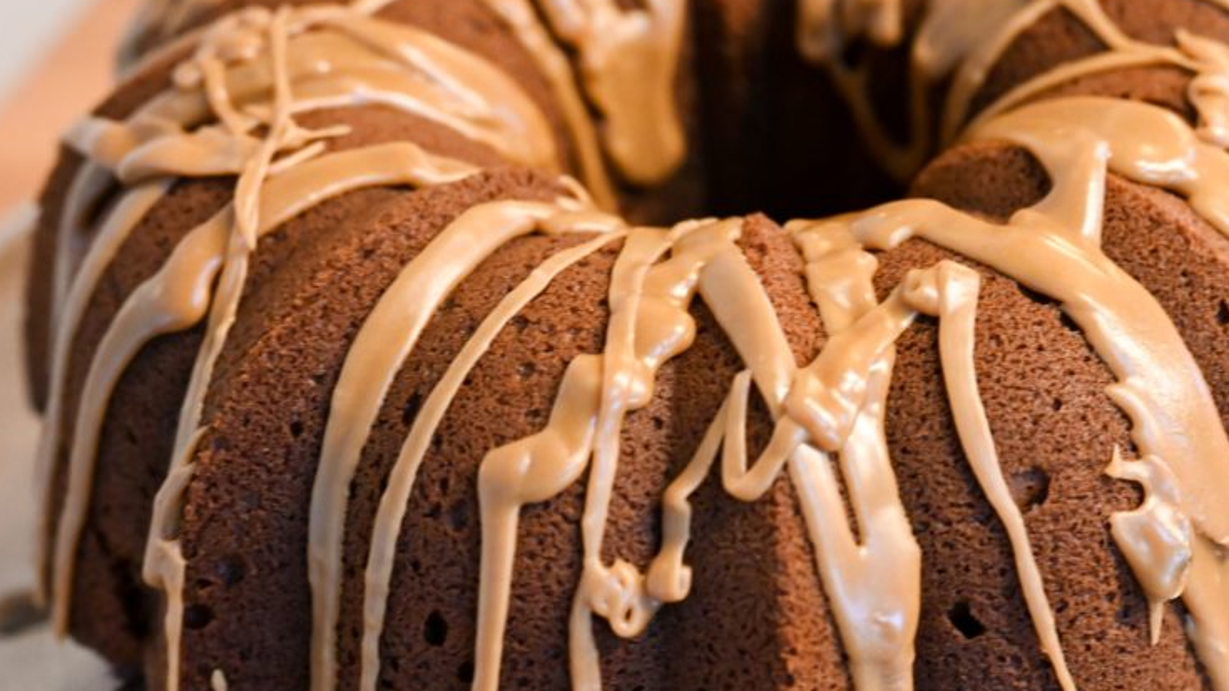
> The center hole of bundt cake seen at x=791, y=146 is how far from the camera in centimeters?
52.8
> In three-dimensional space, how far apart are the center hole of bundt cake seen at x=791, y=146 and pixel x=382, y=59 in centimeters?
9.3
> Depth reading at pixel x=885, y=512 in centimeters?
40.1
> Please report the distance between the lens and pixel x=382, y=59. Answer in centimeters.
46.3
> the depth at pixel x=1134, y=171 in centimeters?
43.2
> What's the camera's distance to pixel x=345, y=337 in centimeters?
41.8
